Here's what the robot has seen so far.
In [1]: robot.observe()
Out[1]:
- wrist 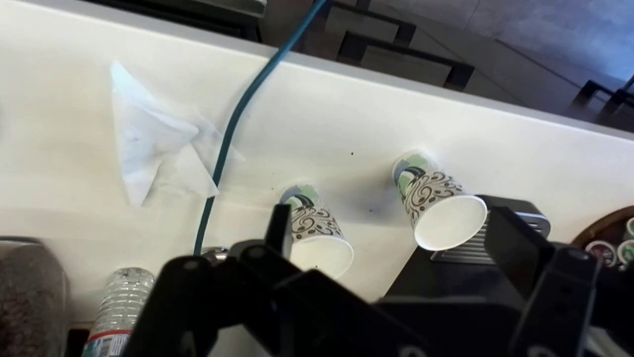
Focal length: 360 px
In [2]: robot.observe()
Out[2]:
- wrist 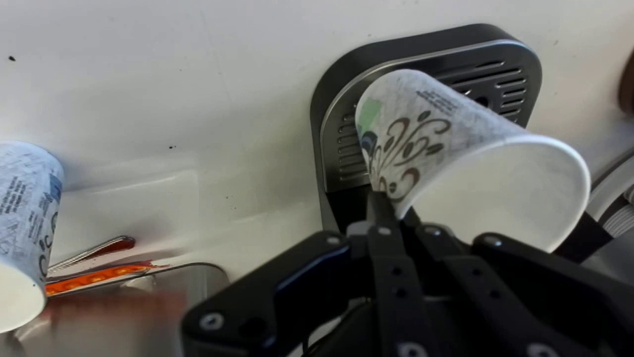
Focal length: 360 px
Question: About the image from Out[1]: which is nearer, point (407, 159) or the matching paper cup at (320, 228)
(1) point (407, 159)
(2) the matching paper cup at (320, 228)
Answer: 2

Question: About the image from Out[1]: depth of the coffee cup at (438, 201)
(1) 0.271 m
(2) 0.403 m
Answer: 2

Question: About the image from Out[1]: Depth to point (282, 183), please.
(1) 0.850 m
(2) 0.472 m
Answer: 2

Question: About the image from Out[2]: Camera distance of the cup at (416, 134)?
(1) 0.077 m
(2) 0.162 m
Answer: 2

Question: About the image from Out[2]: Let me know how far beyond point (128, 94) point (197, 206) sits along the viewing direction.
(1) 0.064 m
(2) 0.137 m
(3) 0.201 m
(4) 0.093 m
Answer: 4

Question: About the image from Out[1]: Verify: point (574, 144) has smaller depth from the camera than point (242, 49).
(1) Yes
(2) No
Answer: 2

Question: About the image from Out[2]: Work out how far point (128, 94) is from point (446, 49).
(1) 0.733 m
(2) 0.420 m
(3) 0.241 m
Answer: 3

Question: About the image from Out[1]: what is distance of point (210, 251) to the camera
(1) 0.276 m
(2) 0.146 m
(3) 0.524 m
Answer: 3

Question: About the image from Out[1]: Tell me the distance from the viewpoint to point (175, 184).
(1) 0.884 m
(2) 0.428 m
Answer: 2

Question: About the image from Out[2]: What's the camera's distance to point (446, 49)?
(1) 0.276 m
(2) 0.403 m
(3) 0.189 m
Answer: 1

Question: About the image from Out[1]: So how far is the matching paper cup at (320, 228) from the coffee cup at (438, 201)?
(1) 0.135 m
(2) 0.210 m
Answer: 1

